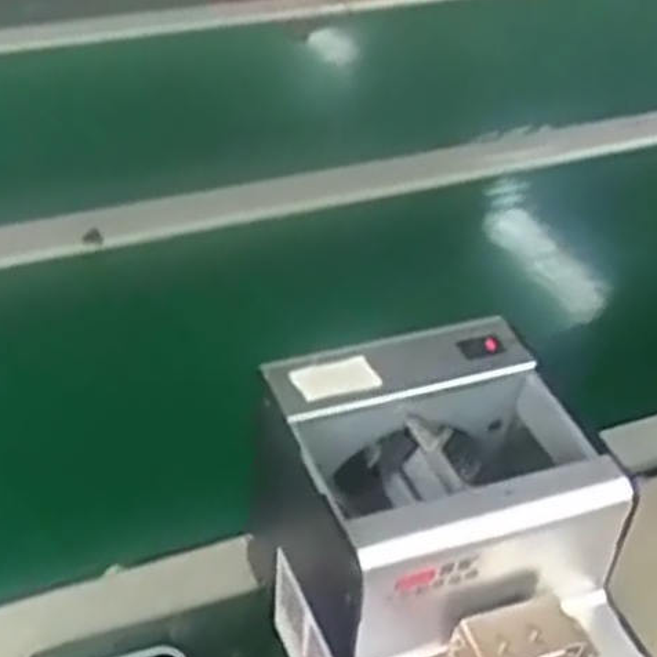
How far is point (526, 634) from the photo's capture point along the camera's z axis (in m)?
0.429

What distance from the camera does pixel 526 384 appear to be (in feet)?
1.620

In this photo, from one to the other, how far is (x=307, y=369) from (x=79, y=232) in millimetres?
399

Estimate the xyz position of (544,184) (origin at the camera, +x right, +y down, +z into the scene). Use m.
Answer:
(0.204, -0.134, 1.063)

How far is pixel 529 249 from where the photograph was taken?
4.130 feet

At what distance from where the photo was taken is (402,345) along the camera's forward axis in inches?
19.34

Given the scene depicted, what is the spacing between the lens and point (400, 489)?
0.476 m

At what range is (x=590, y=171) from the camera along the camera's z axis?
1.025m

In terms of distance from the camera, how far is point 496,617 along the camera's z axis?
0.431m

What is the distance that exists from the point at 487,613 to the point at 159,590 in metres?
0.202

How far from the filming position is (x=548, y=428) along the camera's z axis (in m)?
0.478

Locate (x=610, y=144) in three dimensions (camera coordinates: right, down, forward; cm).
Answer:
(24.3, -15.7, 97.4)

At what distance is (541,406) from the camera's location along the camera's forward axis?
48.2cm

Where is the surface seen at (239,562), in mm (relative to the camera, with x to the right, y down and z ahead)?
(-46, 121, 568)
